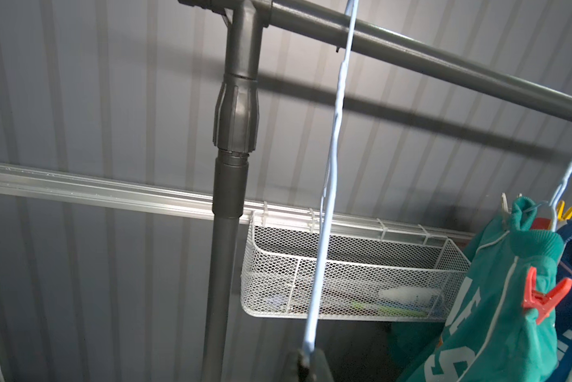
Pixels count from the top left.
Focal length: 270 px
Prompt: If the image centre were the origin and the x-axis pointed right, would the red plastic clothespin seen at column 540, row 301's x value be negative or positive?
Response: positive

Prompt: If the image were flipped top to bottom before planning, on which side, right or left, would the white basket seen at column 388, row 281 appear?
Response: right

